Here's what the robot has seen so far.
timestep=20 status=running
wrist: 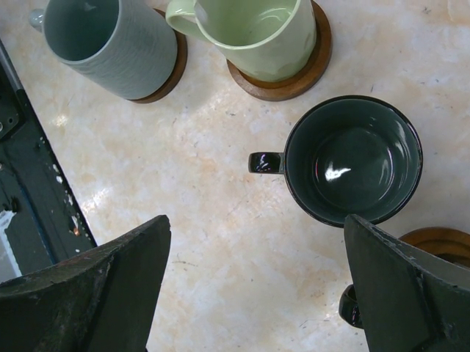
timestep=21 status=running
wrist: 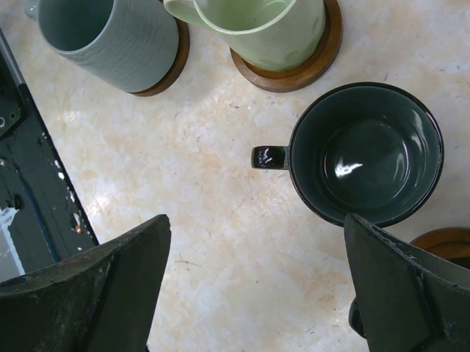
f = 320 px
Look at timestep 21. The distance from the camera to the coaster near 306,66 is 28.3 cm.
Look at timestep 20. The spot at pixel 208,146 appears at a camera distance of 35.3 cm.
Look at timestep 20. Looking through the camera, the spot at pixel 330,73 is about 30.6 cm away.
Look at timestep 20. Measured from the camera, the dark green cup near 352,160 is 28.1 cm away.
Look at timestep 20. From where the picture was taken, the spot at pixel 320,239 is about 30.3 cm away.
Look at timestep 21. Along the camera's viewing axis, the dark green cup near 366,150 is 25.9 cm out.
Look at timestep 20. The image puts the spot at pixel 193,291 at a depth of 35.3 cm.
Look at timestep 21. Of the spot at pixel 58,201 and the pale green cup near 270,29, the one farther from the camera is the spot at pixel 58,201.
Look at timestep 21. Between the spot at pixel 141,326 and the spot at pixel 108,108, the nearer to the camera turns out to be the spot at pixel 141,326.
